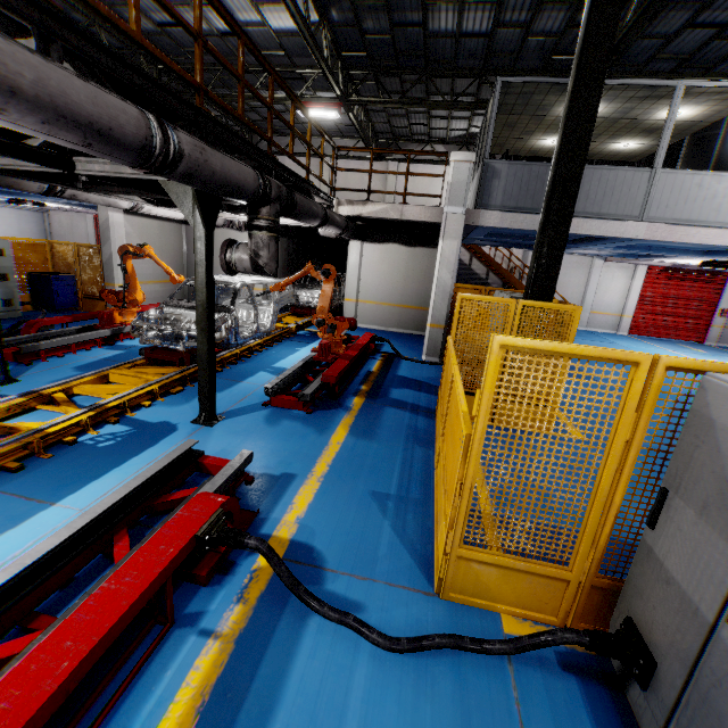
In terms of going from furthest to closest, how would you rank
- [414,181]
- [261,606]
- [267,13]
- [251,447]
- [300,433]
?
[414,181]
[267,13]
[300,433]
[251,447]
[261,606]

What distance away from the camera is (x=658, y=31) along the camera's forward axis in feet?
31.7

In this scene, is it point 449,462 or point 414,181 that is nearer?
point 449,462

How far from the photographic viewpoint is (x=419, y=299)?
14039mm

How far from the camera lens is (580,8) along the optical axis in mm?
9133

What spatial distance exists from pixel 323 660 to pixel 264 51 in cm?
1654

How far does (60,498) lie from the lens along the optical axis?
3.73m

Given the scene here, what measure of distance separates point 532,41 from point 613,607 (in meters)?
14.0

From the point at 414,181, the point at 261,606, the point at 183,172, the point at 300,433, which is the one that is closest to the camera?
the point at 261,606

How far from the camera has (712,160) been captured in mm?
9688

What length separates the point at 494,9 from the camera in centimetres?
948

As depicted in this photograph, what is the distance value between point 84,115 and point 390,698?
438 cm

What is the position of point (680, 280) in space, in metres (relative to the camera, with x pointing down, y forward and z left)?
(-4.45, 19.38, -16.86)

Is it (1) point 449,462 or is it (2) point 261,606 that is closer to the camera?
(2) point 261,606

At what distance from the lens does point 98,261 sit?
11883 mm

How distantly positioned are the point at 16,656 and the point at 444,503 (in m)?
3.07

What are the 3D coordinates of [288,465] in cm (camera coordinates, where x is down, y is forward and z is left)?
(132, 470, 98)

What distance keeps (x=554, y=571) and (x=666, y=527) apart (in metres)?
0.86

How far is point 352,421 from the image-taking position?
616 cm

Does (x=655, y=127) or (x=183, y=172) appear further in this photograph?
(x=655, y=127)

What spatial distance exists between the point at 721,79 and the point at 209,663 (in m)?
18.4

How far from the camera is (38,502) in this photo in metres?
3.65

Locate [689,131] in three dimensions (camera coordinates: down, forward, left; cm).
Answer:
(-677, 1059, -948)
